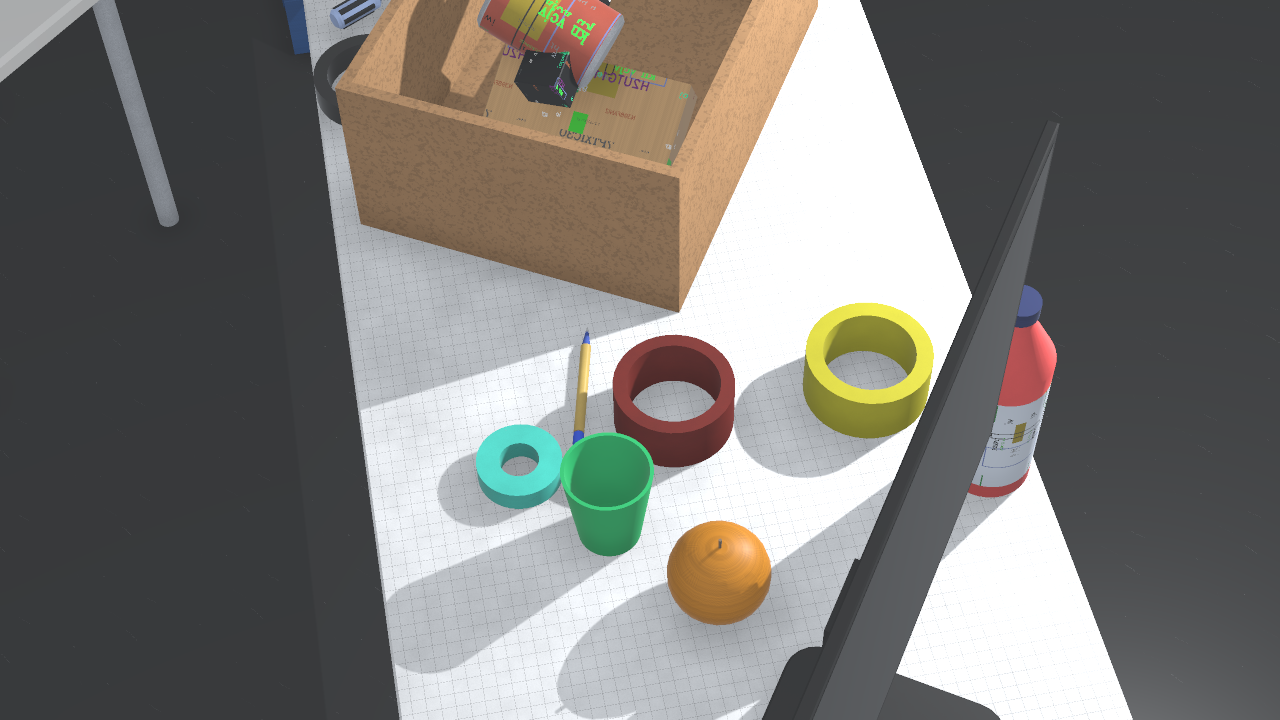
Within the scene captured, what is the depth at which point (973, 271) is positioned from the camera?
2.732 meters

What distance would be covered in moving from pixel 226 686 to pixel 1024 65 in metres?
1.472

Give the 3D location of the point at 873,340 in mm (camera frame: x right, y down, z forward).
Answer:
(195, -16, 1670)

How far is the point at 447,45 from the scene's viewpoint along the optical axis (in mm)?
1832

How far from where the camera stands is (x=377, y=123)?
5.437 feet

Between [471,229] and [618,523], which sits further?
[471,229]

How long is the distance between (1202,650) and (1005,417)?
1001 mm

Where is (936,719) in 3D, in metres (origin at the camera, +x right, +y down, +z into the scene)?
(0.217, 0.263, 1.465)

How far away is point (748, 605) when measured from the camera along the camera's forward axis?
148.6 cm

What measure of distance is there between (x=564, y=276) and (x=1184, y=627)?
1.054 metres

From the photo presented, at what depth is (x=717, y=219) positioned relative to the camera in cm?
175.7

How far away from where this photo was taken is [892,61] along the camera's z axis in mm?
2978

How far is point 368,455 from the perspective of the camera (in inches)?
64.00

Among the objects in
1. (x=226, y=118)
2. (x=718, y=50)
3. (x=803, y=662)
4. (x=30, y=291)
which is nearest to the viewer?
(x=803, y=662)

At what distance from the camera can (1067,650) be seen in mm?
1509

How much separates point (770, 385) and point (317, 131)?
141.7cm

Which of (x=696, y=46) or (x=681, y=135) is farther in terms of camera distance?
(x=696, y=46)
